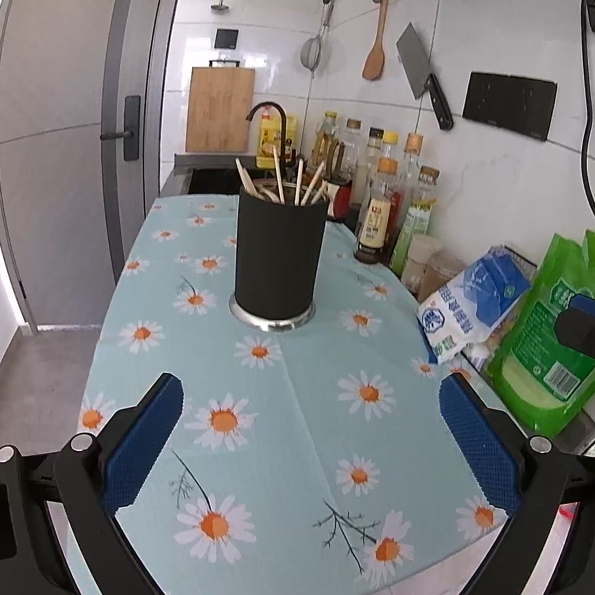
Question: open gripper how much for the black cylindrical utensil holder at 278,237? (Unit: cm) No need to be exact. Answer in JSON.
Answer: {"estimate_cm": 10}

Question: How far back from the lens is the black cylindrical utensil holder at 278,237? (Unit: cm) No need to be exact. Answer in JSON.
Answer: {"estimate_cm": 35}

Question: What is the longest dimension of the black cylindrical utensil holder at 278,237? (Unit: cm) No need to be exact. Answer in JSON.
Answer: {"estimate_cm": 18}

